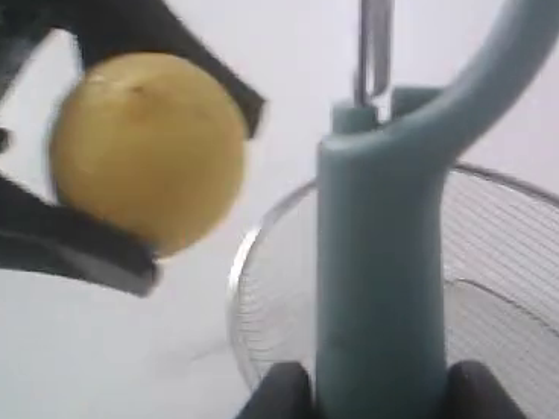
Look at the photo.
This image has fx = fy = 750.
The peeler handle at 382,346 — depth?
Estimated at 10.1 centimeters.
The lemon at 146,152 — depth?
Estimated at 21.0 centimeters.
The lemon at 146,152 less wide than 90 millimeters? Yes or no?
Yes.
